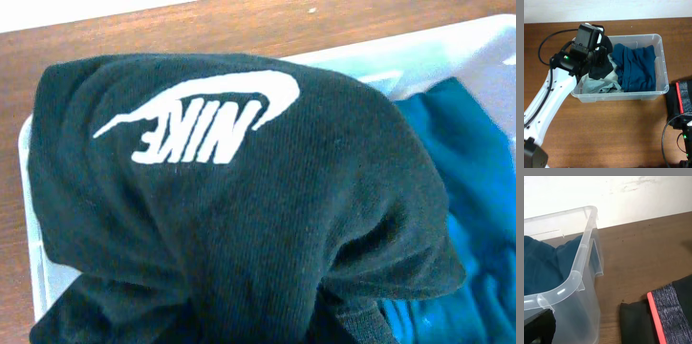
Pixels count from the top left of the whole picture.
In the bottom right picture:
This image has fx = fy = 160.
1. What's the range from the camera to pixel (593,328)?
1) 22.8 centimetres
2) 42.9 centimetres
1
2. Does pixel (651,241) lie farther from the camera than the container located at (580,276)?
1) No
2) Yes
2
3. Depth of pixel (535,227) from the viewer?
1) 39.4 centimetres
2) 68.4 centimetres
1
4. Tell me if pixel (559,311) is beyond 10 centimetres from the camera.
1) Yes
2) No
1
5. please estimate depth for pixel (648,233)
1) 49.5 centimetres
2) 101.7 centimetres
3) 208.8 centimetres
1
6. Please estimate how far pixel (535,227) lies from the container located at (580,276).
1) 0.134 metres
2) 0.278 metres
2
